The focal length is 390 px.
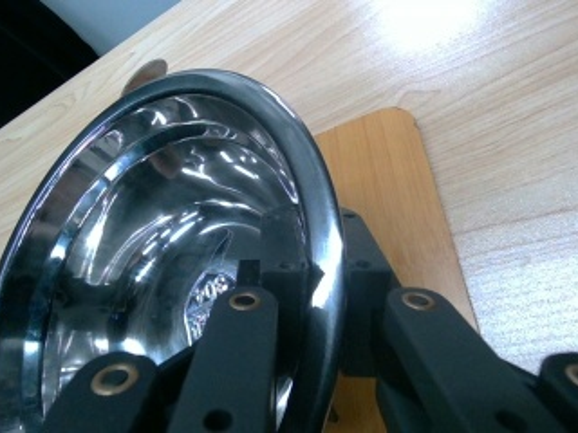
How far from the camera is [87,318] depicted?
0.17m

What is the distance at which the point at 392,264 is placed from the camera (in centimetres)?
13.9

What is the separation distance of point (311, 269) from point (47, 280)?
5.60 inches

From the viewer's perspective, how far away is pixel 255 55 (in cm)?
24.1

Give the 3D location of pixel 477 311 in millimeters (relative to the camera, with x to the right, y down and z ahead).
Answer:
(58, 29, 122)

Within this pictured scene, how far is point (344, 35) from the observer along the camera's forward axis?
8.20 inches

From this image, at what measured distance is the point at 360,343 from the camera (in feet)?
0.25

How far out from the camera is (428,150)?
154 millimetres

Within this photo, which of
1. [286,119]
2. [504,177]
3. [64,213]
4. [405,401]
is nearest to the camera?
[405,401]

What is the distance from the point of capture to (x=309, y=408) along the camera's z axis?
0.07 m

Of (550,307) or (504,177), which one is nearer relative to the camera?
(550,307)

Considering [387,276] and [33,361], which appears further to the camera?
[33,361]

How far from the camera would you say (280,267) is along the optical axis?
0.249 feet

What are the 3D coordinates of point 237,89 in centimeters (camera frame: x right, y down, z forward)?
(-1.4, -3.5, 10.7)

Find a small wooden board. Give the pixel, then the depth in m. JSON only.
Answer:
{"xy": [383, 181], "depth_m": 0.155}

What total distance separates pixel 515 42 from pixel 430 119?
0.04 m

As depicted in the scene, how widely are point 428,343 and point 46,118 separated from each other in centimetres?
42.1

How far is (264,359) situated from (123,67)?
342 millimetres
